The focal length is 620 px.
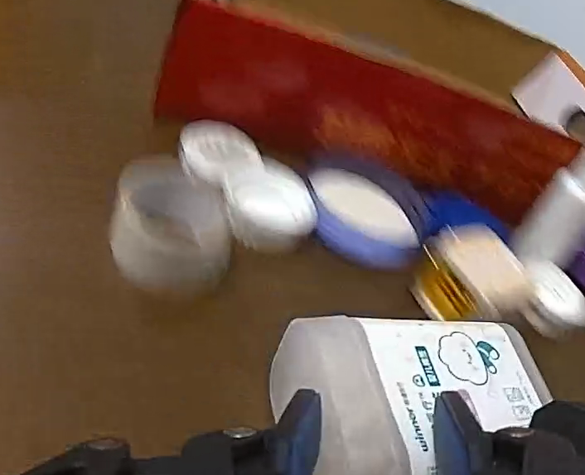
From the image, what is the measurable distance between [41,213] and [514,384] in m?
0.187

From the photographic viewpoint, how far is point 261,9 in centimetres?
49.0

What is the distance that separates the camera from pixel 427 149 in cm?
33.1

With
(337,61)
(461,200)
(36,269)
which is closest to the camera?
(36,269)

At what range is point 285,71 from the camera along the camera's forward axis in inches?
11.84

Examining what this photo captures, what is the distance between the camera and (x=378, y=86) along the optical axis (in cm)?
30.5

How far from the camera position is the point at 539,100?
1.702 feet

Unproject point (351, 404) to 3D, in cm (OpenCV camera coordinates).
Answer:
(1.4, 4.0, 14.5)

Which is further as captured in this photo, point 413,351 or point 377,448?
point 413,351

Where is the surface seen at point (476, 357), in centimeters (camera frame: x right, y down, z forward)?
(5.1, 3.4, 16.6)

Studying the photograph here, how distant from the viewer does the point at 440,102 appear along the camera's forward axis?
1.023 feet

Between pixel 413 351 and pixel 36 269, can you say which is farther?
pixel 36 269

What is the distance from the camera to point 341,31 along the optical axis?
51.1 centimetres

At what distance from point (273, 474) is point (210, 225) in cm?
14.6

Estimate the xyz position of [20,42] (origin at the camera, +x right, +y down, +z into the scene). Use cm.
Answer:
(-16.3, -11.4, 32.8)

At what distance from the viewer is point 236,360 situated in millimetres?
218

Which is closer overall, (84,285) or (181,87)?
(84,285)

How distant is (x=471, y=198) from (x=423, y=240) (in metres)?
0.062

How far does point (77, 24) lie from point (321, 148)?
183 mm

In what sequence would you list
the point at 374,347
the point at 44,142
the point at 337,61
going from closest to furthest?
the point at 374,347 < the point at 44,142 < the point at 337,61

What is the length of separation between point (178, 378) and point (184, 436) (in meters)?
0.023

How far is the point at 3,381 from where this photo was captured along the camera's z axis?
0.177 metres

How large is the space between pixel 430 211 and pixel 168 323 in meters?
0.160
